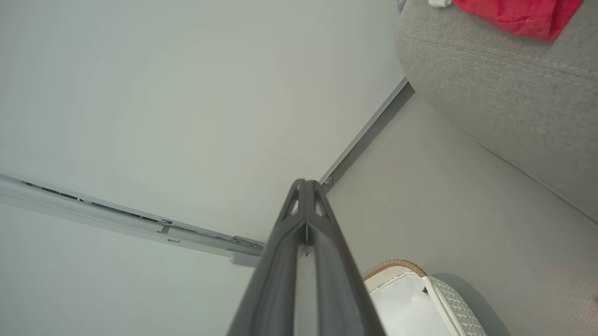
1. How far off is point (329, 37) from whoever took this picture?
Its depth is about 23 in.
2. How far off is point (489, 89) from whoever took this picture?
Its depth is about 8 in.
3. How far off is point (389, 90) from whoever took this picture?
Its depth is about 27 in.
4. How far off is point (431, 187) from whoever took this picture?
Its depth is about 21 in.
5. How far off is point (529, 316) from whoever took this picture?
Its depth is about 13 in.
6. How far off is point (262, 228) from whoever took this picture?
Its depth is about 37 in.
